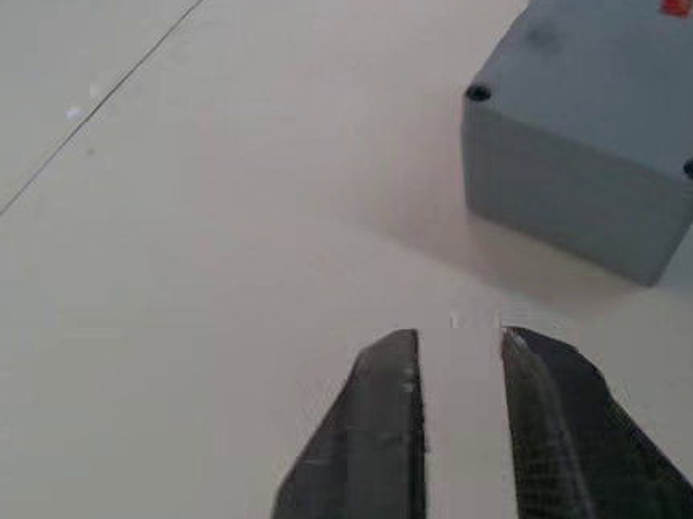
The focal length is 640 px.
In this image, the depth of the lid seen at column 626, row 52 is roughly 19.1 centimetres.
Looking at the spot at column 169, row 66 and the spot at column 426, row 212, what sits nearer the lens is the spot at column 426, row 212.
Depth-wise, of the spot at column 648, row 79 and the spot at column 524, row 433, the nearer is the spot at column 524, row 433.
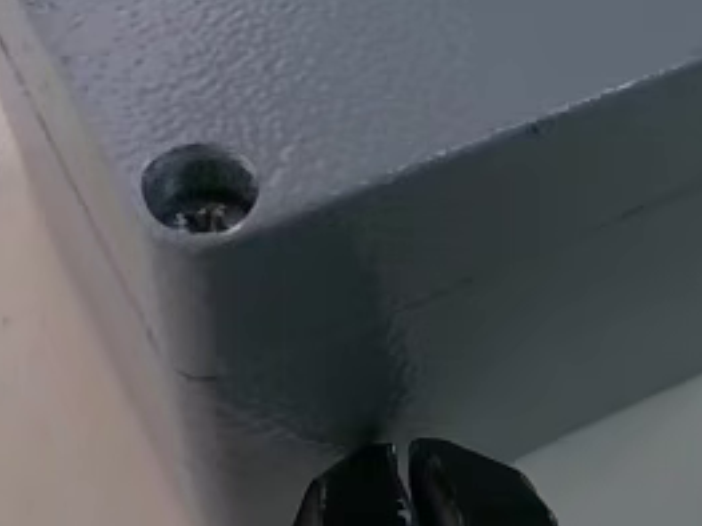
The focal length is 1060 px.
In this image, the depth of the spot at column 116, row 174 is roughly 6.7 centimetres.
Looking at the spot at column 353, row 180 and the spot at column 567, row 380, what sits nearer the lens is the spot at column 353, row 180.
